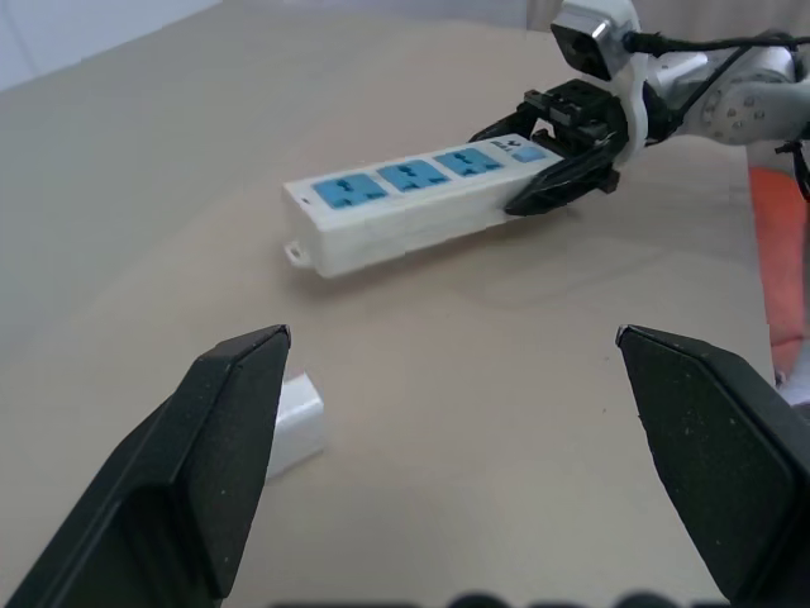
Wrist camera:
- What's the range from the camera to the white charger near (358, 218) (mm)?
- ~267 mm
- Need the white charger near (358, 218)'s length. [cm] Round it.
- ~14 cm
